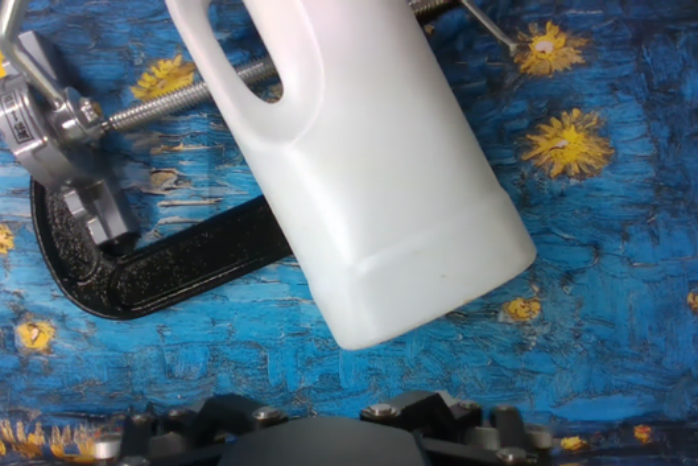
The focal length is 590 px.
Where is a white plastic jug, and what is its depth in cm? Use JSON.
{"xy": [397, 215], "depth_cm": 31.2}
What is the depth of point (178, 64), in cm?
42.0
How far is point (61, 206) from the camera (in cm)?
40.3
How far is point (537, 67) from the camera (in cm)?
42.2
